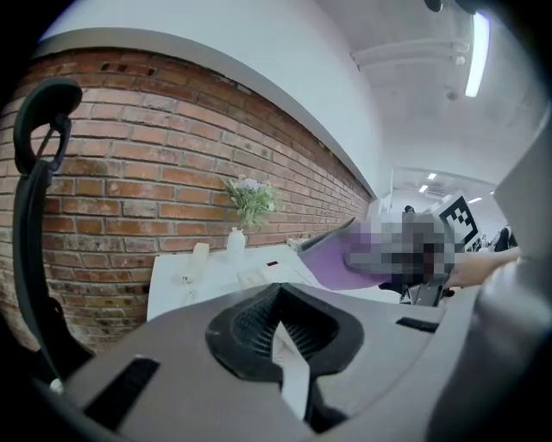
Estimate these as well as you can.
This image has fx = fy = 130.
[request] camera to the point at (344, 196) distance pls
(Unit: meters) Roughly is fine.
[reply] About 1.27 m
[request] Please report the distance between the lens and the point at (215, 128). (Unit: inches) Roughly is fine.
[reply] About 16 in
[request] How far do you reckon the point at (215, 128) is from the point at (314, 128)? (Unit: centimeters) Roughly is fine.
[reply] About 51 cm
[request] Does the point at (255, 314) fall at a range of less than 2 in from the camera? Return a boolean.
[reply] False
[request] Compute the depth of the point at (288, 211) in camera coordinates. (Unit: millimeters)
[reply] About 744 mm
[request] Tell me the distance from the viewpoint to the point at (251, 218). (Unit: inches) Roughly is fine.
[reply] About 17 in
